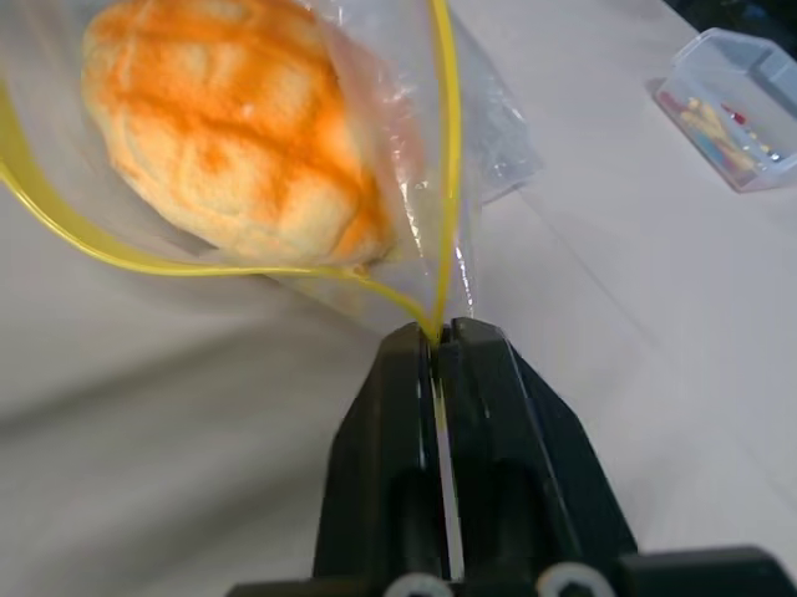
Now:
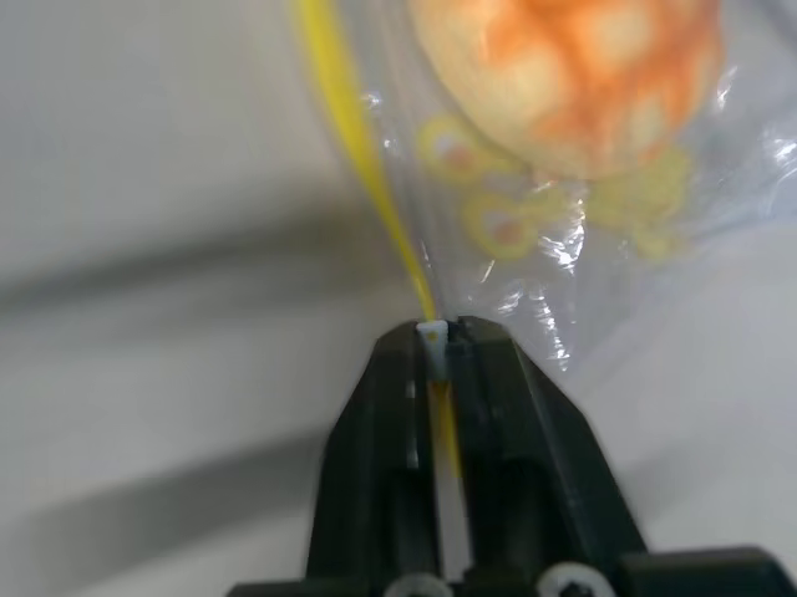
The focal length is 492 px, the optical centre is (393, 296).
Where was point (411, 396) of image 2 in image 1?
on the gripper
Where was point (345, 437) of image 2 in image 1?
on the gripper
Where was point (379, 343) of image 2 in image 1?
on the gripper
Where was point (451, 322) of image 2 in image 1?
on the gripper
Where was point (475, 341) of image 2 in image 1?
on the gripper
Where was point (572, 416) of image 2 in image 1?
on the gripper
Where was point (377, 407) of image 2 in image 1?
on the gripper
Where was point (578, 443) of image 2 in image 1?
on the gripper
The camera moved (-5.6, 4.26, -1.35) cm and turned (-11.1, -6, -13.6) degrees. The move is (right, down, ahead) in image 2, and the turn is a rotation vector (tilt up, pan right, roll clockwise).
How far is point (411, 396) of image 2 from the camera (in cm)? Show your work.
In image 1: it moves with the camera, so can't triangulate
Depth ≈ 7.3 cm
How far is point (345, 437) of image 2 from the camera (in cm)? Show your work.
In image 1: it moves with the camera, so can't triangulate
Depth ≈ 7.0 cm
